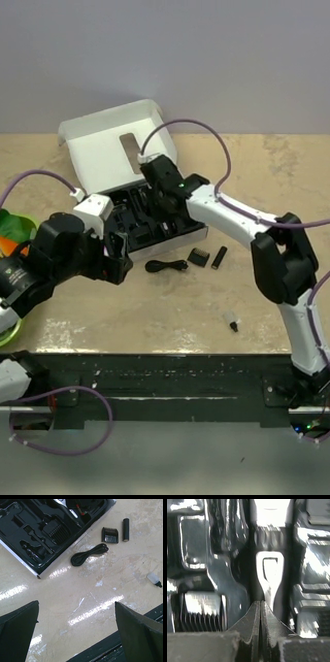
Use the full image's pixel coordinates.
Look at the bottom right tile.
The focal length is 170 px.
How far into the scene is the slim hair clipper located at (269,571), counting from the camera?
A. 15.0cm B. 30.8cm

A.

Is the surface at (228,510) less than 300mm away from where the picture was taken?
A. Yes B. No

A.

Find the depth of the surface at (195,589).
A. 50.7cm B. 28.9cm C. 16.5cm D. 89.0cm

C.

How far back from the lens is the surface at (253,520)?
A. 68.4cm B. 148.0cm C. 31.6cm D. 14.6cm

D.

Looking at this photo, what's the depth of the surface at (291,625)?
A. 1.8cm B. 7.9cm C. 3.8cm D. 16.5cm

D.

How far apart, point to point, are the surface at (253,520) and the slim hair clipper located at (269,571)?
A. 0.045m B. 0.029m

A.

